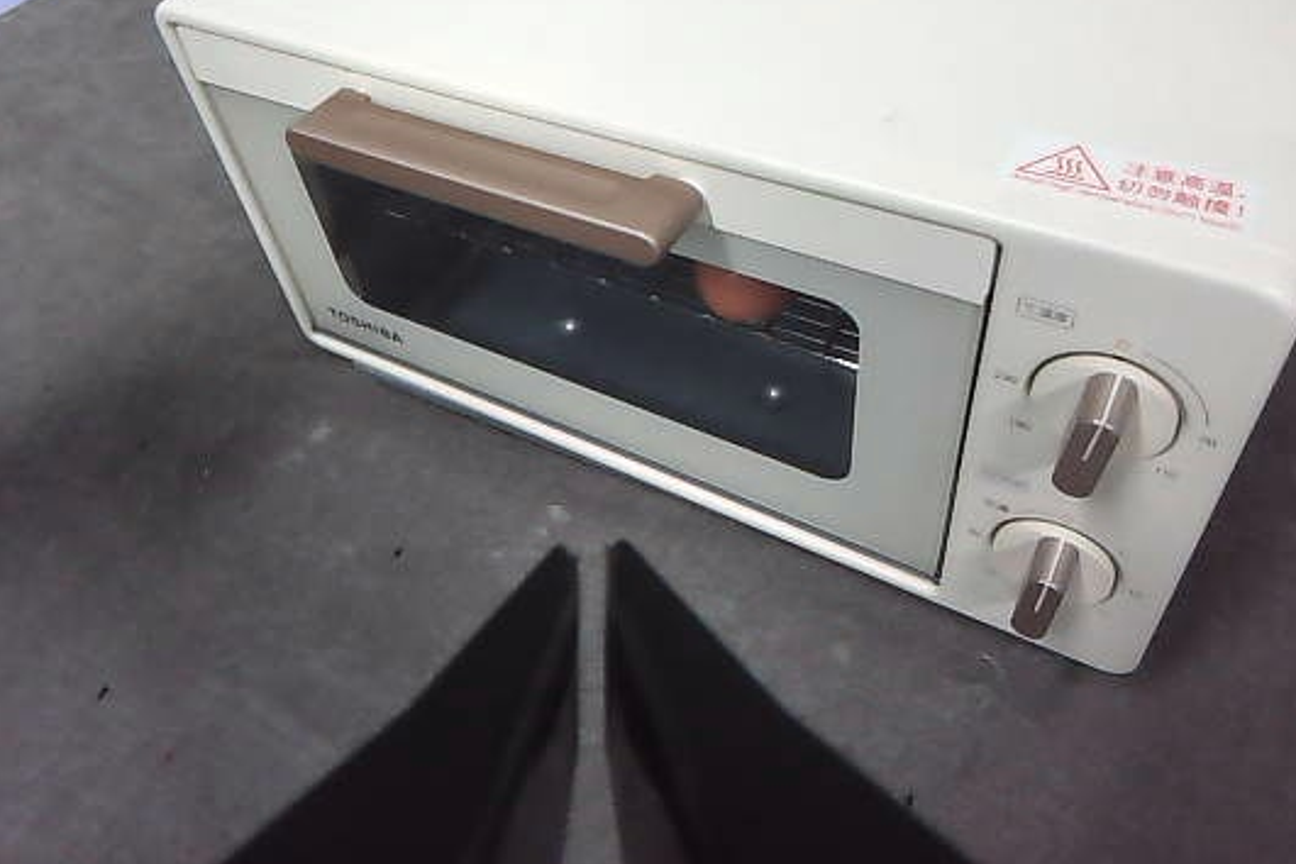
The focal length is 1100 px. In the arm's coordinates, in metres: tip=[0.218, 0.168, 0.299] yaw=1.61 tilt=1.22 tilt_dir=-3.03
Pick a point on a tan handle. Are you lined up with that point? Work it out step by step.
Tan handle: pixel (494, 179)
Where the gripper would land if lowered straight down: below the image
Error right in the image ≈ -0.043 m
Error up in the image ≈ 0.197 m
Image right, in the arm's axes = (cos(yaw), sin(yaw)) = (cos(1.61), sin(1.61)) = (-0.039, 0.999)
Image up, in the arm's axes = (-sin(yaw), cos(yaw)) = (-0.999, -0.039)
Move = error right · image right + error up · image up = -0.043 · (-0.039, 0.999) + 0.197 · (-0.999, -0.039) = (-0.195, -0.051) m
Target = tip + move = (0.218, 0.168) + (-0.195, -0.051) = (0.023, 0.117) m
Distance to move = √((-0.195)² + (-0.051)²) = 0.202 m
Lined up (within 0.02 m)? 0.202 ≥ 0.02, so no
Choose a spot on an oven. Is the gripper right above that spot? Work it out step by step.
Oven: pixel (762, 98)
Where the gripper would land if lowered straight down: below the image
Error right in the image ≈ 0.037 m
Error up in the image ≈ 0.199 m
Image right, in the arm's axes = (cos(yaw), sin(yaw)) = (cos(1.61), sin(1.61)) = (-0.039, 0.999)
Image up, in the arm's axes = (-sin(yaw), cos(yaw)) = (-0.999, -0.039)
Move = error right · image right + error up · image up = 0.037 · (-0.039, 0.999) + 0.199 · (-0.999, -0.039) = (-0.200, 0.029) m
Target = tip + move = (0.218, 0.168) + (-0.200, 0.029) = (0.018, 0.197) m
Distance to move = √((-0.200)² + 0.029²) = 0.202 m
Lined up (within 0.02 m)? 0.202 ≥ 0.02, so no
